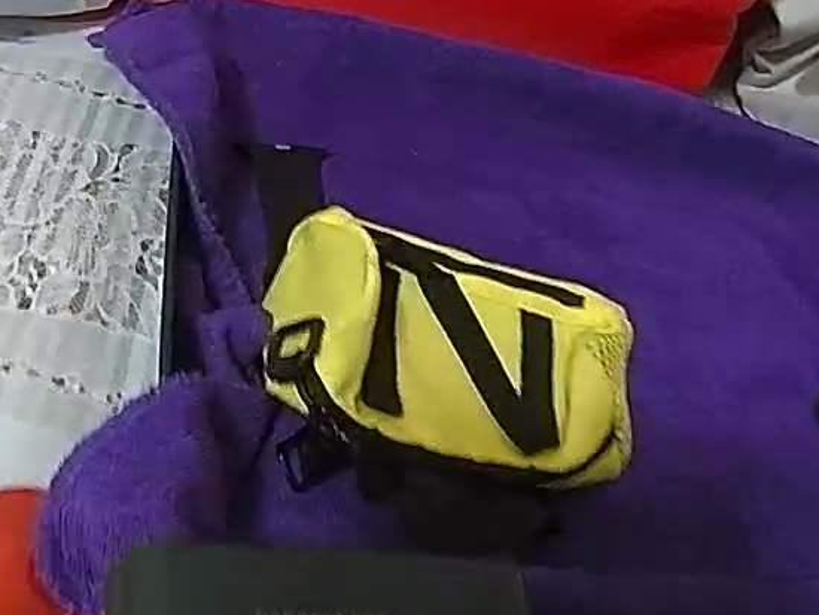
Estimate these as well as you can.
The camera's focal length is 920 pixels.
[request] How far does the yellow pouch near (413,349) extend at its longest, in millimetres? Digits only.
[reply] 105
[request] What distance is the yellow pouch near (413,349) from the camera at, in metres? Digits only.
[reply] 0.24
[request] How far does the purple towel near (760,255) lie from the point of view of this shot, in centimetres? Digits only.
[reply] 36
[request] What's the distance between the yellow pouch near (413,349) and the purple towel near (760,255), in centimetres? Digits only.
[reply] 19
